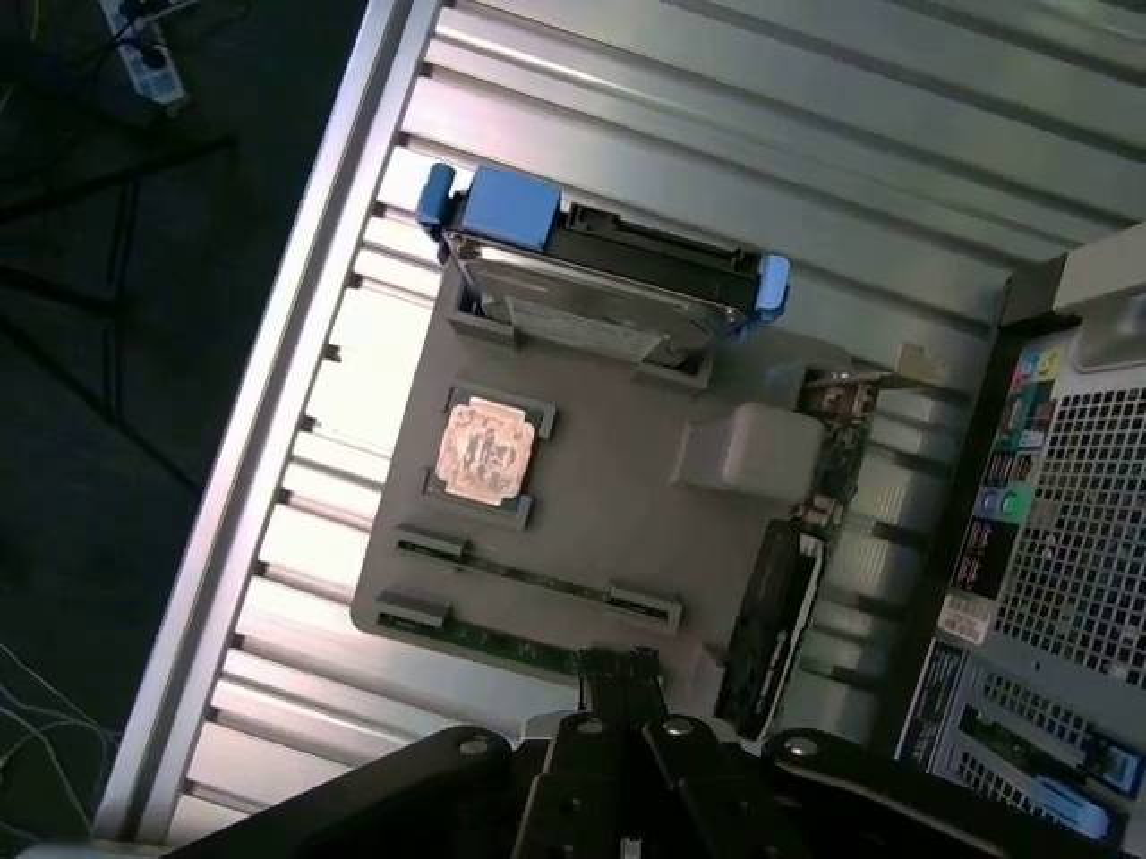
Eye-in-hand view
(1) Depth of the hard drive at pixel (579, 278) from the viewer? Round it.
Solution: Roughly 22 cm from the viewpoint.
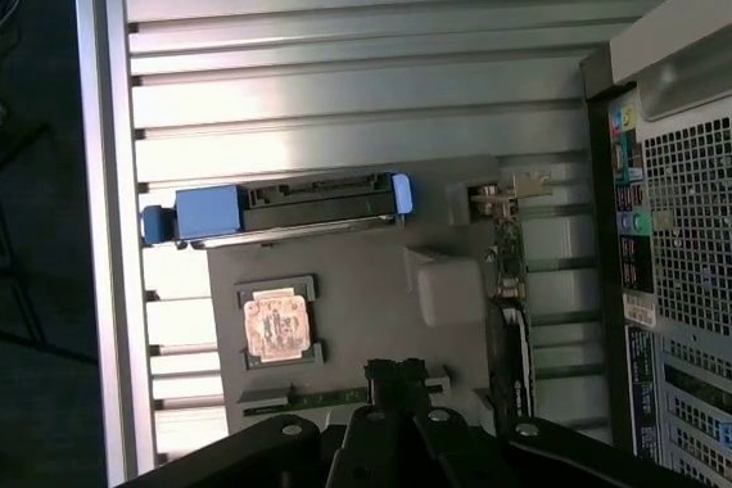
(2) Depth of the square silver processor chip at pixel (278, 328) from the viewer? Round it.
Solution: Roughly 35 cm from the viewpoint.
